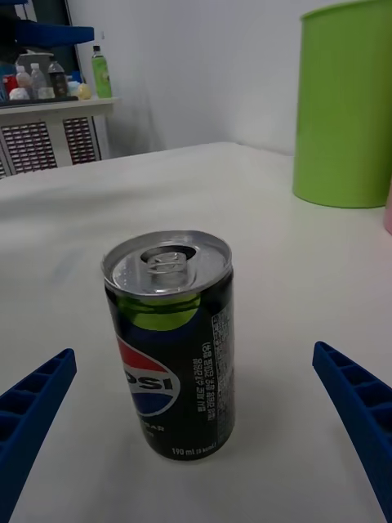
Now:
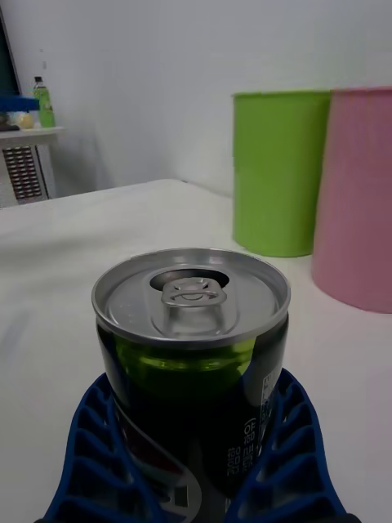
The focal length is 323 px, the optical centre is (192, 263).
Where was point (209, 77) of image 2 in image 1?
[272, 20]
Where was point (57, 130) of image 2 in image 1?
[113, 100]
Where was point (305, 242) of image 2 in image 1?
[377, 191]
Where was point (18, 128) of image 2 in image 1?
[77, 99]
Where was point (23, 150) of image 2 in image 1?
[80, 119]
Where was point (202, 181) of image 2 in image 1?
[258, 141]
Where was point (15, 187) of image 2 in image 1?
[73, 157]
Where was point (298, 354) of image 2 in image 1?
[369, 300]
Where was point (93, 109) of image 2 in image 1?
[148, 76]
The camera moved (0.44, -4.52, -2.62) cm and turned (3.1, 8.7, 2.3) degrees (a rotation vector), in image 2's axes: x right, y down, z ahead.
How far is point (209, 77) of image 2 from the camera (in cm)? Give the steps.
Match in image 1: (272, 20)
Lens distortion: too large to triangulate
Estimated depth ≈ 70.9 cm
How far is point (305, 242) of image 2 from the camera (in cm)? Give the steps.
Match in image 1: (377, 191)
Lens distortion: small
With the camera's turn undone = (377, 191) rotated by (-3.1, -8.7, -2.3) degrees = (313, 208)
Disparity in y = 208 - 242 = -34 px
Pixels from centre = 208 - 263 = -55 px
Depth = (focal length · move down - pixels from centre · move ahead) / disparity = (323 · (-4.52) - (-55) · (-2.62)) / (-34) = (-1459.96 - 144.1) / (-34) = -1604.06 / (-34) = 47.2 cm
